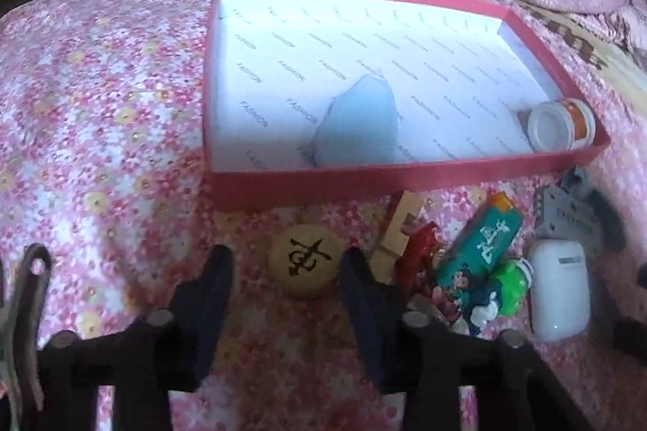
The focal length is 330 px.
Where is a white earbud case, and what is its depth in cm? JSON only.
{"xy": [559, 287], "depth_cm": 11.5}
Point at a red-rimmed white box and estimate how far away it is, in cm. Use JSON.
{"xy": [244, 103], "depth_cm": 18.7}
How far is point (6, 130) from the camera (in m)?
0.15
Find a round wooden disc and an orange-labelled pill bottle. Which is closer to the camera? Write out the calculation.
Round wooden disc: at (306, 267), depth ≈ 12.8 cm
Orange-labelled pill bottle: at (561, 127), depth ≈ 15.5 cm
Depths: 12.8 < 15.5
Closer: round wooden disc
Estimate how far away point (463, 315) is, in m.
0.12
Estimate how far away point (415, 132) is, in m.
0.18
